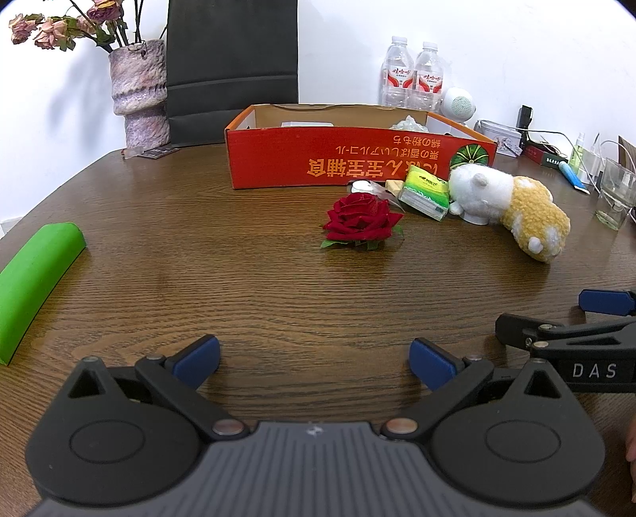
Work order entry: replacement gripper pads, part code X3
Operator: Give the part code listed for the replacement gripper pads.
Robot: X3
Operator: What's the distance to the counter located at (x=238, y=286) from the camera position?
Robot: 196 mm.
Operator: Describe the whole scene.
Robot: A dark wooden table with a curved edge holds a red fabric-like rose, a plush animal, a small green and yellow packet and an open red box with yellow writing. Behind them are a vase of dried-looking flowers, a black bag-like item and two clear bottles against a white wall. A black gripper with blue pads is in the foreground, with part of another black device at the right.
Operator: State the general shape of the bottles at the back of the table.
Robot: Roughly cylindrical
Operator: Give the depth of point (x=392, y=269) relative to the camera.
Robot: 214 mm.
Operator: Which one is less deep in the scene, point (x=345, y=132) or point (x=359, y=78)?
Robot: Point (x=345, y=132).
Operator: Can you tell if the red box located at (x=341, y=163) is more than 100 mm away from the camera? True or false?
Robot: True.
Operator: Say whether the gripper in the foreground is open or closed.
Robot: Open
